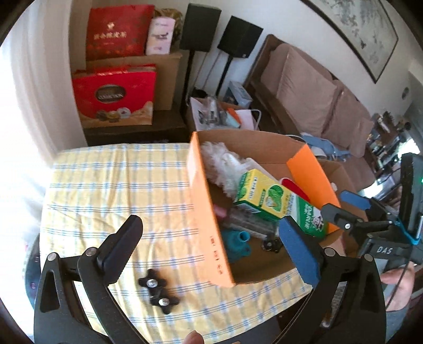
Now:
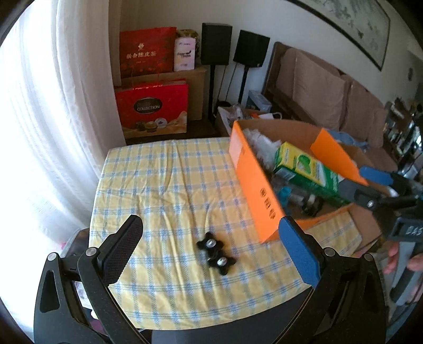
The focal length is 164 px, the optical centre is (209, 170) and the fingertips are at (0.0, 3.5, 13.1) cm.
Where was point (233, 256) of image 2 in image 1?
[178, 295]
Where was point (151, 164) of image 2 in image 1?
[96, 176]
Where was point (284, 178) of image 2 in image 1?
[247, 211]
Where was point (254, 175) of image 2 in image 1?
[205, 215]
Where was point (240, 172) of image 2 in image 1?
[194, 199]
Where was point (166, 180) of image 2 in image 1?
[110, 198]
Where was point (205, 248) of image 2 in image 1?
[146, 287]
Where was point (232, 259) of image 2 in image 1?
[176, 298]
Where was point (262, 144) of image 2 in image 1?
[226, 165]
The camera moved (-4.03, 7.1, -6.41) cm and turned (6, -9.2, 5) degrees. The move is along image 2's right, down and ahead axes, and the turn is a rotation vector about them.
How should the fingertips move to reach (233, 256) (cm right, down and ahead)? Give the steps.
Match in image 1: (178, 295)
Lens distortion: too large to triangulate
Depth by eye ≈ 24.0 cm
Right of the camera ≈ 3.9 cm
Down from the camera ≈ 14.1 cm
From the fingertips = (right, down, depth) - fingertips = (3.9, 14.1, 24.0) - (0.0, 3.5, 13.1) = (3.9, 10.6, 10.9) cm
Between the fingers? no
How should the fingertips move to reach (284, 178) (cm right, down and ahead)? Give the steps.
Match in image 1: (247, 211)
Lens distortion: small
With the camera's turn undone = (247, 211) rotated by (-6, 9.2, -5) degrees = (282, 228)
Shift in y = 228 - 178 = 50 px
Pixels from centre = 228 - 170 = 58 px
Depth = (focal length · move down - pixels from centre · move ahead) / shift = (164 · 7.1 - 58 · (-6.41)) / 50 = (1164.4 - (-371.78)) / 50 = 1536.18 / 50 = 30.7 cm
Right of the camera ≈ 15.0 cm
Down from the camera ≈ 1.5 cm
From the fingertips = (right, down, depth) - fingertips = (15.0, 1.5, 30.7) - (0.0, 3.5, 13.1) = (15.0, -2.0, 17.6) cm
Between the fingers? no
